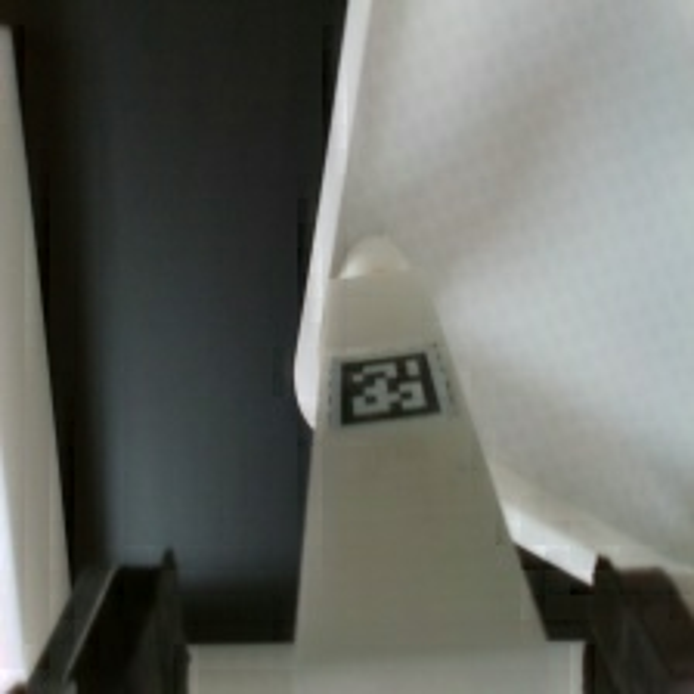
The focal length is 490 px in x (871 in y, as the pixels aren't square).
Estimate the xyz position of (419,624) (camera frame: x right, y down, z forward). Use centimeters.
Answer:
(0.9, 2.1, 6.6)

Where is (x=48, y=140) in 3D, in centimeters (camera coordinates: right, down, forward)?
(-12.0, -4.4, 19.3)

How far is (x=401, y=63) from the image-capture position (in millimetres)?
182

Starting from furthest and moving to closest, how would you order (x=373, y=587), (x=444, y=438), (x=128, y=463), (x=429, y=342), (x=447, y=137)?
(x=128, y=463) > (x=447, y=137) > (x=429, y=342) > (x=444, y=438) > (x=373, y=587)

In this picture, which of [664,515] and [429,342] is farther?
[664,515]

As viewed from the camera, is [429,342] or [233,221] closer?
[429,342]

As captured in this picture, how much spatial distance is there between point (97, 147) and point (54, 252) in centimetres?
3.1

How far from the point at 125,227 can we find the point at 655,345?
210 millimetres

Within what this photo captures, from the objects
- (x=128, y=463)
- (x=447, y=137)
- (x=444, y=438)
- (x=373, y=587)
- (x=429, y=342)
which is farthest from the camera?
(x=128, y=463)

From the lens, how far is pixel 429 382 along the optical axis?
0.109 metres

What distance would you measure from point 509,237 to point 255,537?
126 mm

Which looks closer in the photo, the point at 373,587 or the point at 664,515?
the point at 373,587

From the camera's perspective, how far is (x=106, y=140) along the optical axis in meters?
0.192

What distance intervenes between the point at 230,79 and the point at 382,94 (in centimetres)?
5.8

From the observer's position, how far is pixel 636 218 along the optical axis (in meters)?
0.185

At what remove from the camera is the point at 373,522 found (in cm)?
8.0

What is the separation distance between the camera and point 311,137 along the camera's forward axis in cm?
18.9

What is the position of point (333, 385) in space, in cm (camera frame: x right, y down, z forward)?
(-0.4, 0.6, 11.2)

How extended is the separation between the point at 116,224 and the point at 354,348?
0.403 ft

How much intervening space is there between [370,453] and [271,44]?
0.123 meters

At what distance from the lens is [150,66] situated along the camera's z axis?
0.616ft

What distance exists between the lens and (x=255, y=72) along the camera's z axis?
0.611ft

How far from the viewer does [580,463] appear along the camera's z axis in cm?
19.8
